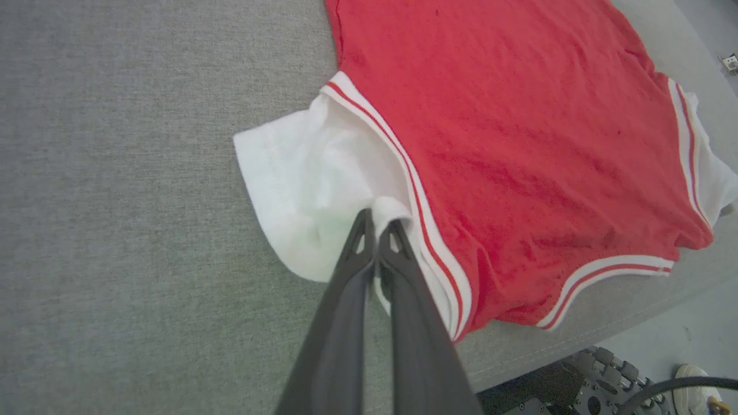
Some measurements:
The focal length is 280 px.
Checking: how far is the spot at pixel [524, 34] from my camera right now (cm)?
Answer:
Estimated at 22.2 centimetres.
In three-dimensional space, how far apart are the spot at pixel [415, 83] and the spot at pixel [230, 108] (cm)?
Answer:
Approximately 11.1 centimetres.
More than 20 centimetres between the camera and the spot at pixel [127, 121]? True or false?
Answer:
False.
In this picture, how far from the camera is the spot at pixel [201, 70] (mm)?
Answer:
About 144 millimetres.
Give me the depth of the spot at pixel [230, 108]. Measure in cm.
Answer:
I'd say 14.3 centimetres.
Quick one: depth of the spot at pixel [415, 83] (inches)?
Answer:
I'd estimate 7.1 inches.
